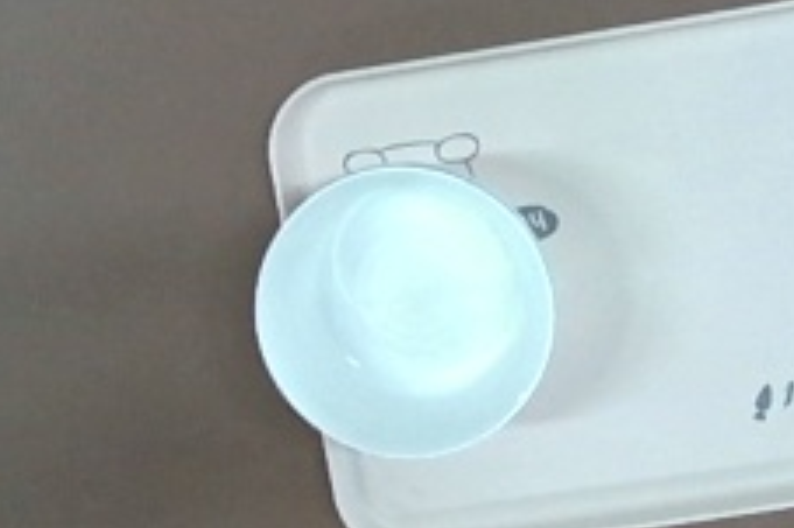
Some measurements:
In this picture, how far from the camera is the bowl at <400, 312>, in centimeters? 57.9 cm
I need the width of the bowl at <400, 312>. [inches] 4.8 in
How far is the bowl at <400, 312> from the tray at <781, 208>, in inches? 6.7 in
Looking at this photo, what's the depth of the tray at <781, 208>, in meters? 0.583 m
